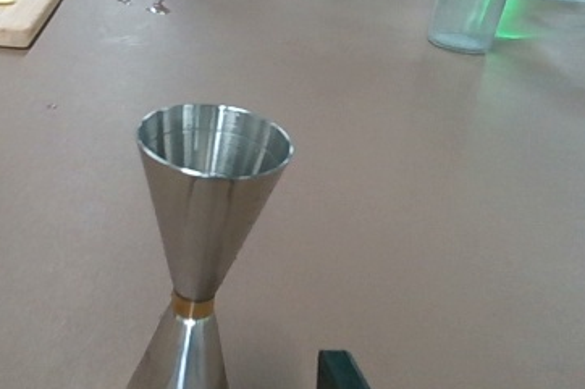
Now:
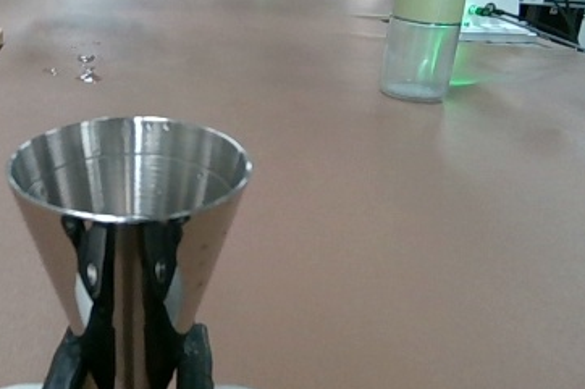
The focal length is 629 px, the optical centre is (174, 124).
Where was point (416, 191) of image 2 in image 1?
[442, 133]
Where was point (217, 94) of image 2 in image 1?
[274, 32]
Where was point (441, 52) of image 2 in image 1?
[490, 7]
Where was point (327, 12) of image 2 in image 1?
out of view
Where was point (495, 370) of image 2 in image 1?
[475, 274]
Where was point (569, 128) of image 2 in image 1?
out of view
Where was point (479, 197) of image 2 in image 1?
[497, 143]
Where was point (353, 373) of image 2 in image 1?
[362, 265]
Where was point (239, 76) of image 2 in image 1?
[296, 16]
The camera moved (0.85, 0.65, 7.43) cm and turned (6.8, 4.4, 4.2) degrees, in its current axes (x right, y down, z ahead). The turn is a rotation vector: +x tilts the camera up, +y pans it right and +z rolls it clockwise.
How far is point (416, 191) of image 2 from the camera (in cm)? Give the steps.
Same point in image 1: (442, 133)
Lens distortion: small
Without the rotation = (442, 133) rotated by (-6.8, -4.4, -4.2) degrees = (391, 189)
Shift in x = 391 - 416 = -25 px
Pixels from centre = 391 - 174 = 217 px
Depth = (focal length · move right - pixels from centre · move ahead) / shift = (629 · 0.85 - 217 · 7.43) / (-25) = (534.65 - 1612.31) / (-25) = -1077.66 / (-25) = 43.1 cm
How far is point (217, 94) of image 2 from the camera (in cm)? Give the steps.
Same point in image 1: (274, 32)
Lens distortion: small
Without the rotation = (274, 32) rotated by (-6.8, -4.4, -4.2) degrees = (220, 103)
Shift in y = 103 - 94 = 9 px, too small to triangulate
Depth by eye ≈ 63.6 cm
